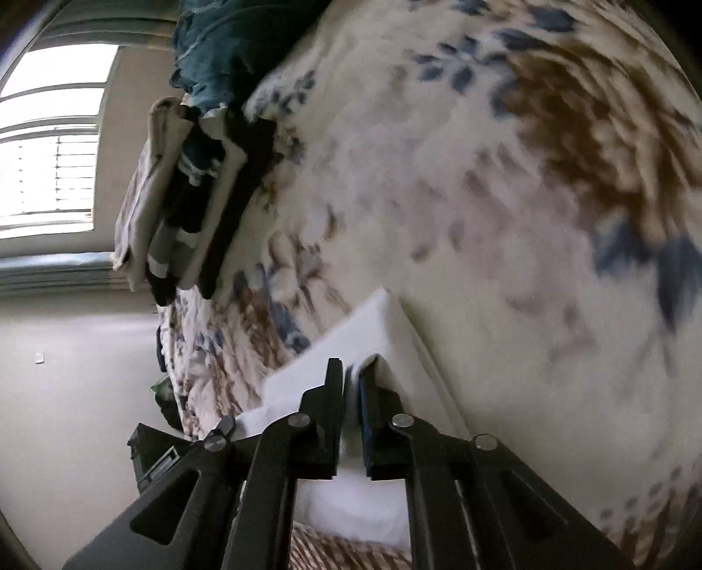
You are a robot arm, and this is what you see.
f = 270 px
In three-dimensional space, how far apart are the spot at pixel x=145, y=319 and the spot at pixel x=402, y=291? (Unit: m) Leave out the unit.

2.820

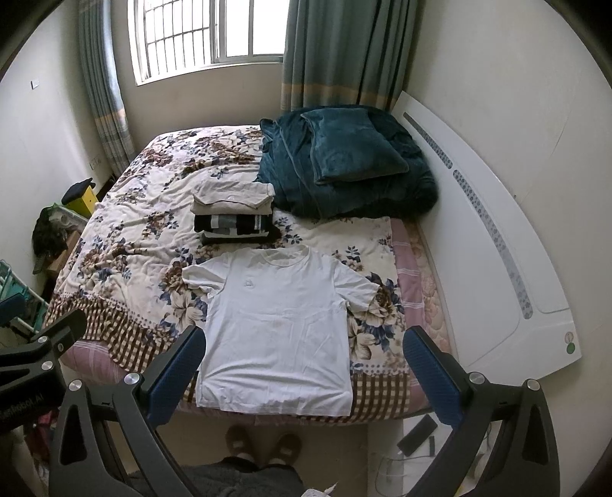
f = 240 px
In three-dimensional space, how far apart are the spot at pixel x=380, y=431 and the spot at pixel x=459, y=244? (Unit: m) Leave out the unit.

0.821

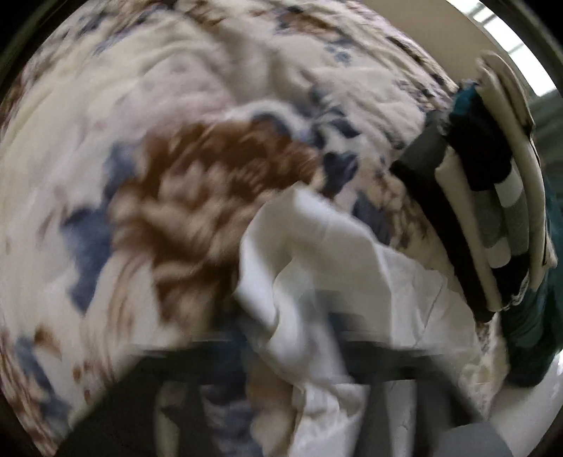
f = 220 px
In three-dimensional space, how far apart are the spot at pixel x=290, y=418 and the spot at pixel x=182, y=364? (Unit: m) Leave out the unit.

0.075

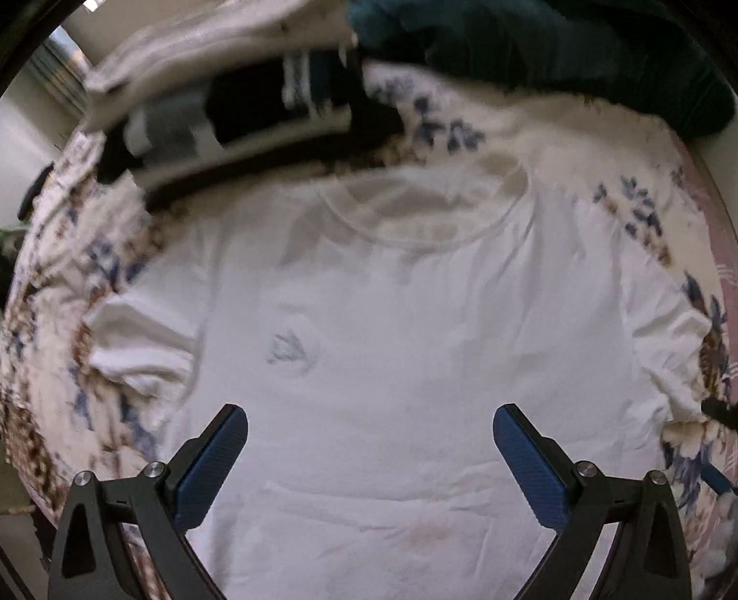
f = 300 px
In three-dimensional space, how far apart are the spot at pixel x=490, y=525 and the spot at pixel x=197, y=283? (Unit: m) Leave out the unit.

0.305

